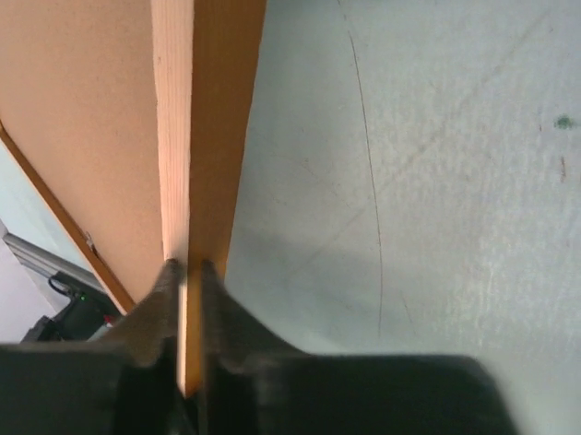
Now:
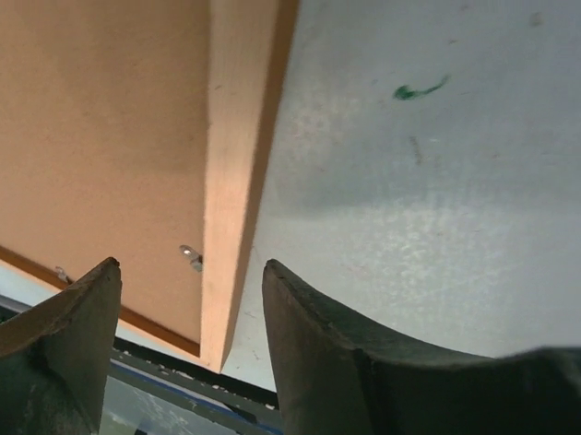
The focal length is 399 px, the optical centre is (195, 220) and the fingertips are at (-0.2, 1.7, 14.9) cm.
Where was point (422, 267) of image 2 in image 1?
[543, 276]
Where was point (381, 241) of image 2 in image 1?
[507, 246]
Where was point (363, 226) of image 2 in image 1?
[493, 231]
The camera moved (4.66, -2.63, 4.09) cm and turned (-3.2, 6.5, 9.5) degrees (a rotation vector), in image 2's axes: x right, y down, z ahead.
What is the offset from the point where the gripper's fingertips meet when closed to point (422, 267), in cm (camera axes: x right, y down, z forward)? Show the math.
Same point in image 1: (543, 276)
Lens distortion: small
Without the rotation = (543, 276) rotated by (3.2, -6.5, -9.5) degrees = (472, 200)
Parallax in y = 200 - 267 = -67 px
Pixels from centre = 200 - 220 = -20 px
Depth = (focal length · move down - pixels from centre · move ahead) / parallax = (399 · (-2.63) - (-20) · 4.09) / (-67) = (-1049.37 - (-81.8)) / (-67) = -967.57 / (-67) = 14.4 cm
Right of the camera = (x - centre x) · depth / focal length = (422 - 195) · 14.4 / 399 = 8.2 cm
Down from the camera = (y - centre y) · depth / focal length = (267 - 220) · 14.4 / 399 = 1.7 cm
Offset = (right, down, depth) - fingertips = (8.2, 1.7, 14.4) - (-0.2, 1.7, 14.9) = (8.4, 0.0, -0.5) cm
Is that point where the fingertips would close? no
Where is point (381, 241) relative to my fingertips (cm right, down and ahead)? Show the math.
Same point in image 1: (507, 246)
Lens distortion: small
Without the rotation = (507, 246) rotated by (3.2, -6.5, -9.5) degrees = (438, 178)
Parallax in y = 178 - 241 = -63 px
Pixels from centre = 178 - 220 = -42 px
Depth = (focal length · move down - pixels from centre · move ahead) / parallax = (399 · (-2.63) - (-42) · 4.09) / (-63) = (-1049.37 - (-171.78)) / (-63) = -877.59 / (-63) = 13.9 cm
Right of the camera = (x - centre x) · depth / focal length = (381 - 195) · 13.9 / 399 = 6.5 cm
Down from the camera = (y - centre y) · depth / focal length = (241 - 220) · 13.9 / 399 = 0.7 cm
Offset = (right, down, depth) - fingertips = (6.5, 0.7, 13.9) - (-0.2, 1.7, 14.9) = (6.7, -1.0, -1.0) cm
Is that point where the fingertips would close? no
